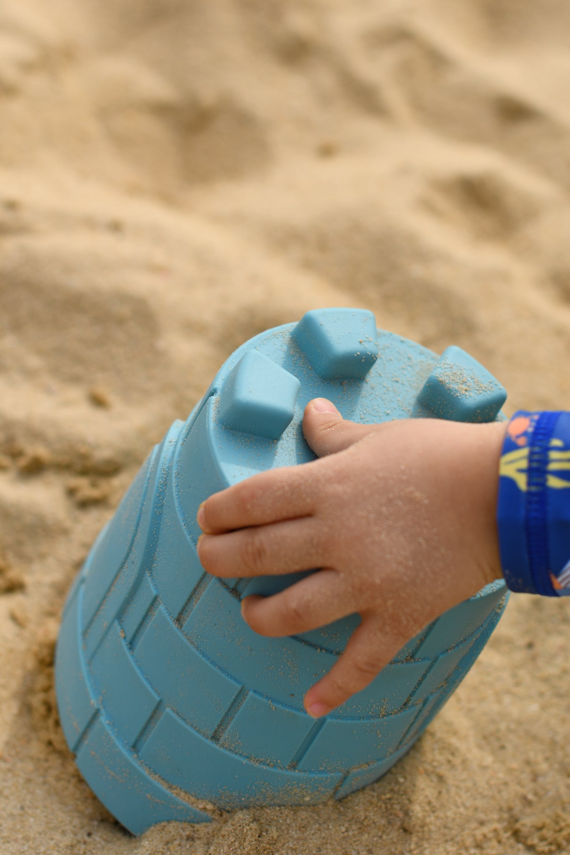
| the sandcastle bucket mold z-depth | 28.7 centimeters |
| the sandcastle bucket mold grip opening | 11.6 centimeters |
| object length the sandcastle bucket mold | 17.0 centimeters |
